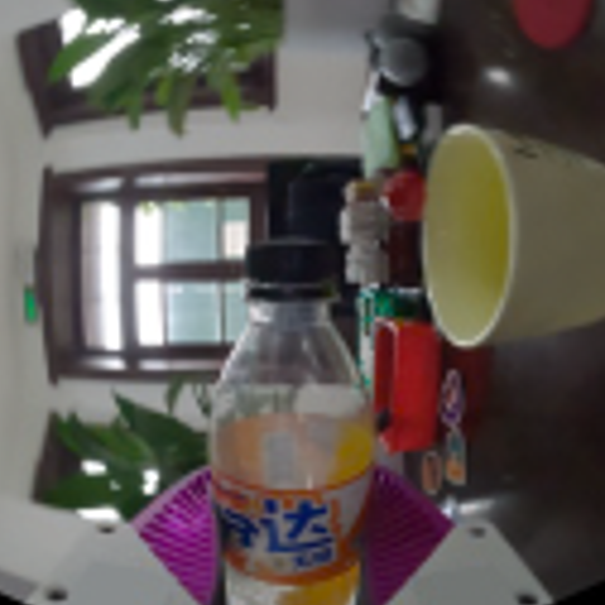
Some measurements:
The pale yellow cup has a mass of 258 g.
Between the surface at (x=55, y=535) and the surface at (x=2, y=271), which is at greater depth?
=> surface at (x=2, y=271)
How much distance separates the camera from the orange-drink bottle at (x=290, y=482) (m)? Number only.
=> 0.10
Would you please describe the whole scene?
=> The view is turned on its side and shows a gripper with purple ribbed fingers around a clear plastic bottle with a black cap. A pale yellow cup and various small items, including a red one, are on a dark surface to the right. Behind them are a pale wall, dark-framed windows and leafy green plants.
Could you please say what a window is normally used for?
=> A window is normally used to let light and fresh air into a room.
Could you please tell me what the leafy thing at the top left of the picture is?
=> A green plant.
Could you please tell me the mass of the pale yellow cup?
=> The pale yellow cup has a mass of 258 g.
